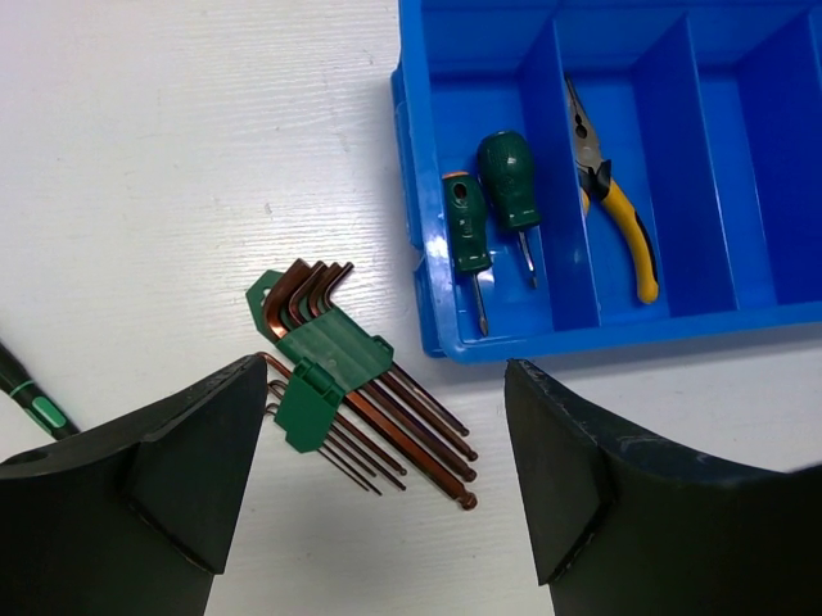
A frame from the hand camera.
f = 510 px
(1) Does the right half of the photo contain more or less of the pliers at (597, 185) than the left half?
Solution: More
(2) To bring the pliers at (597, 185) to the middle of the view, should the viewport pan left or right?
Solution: Right
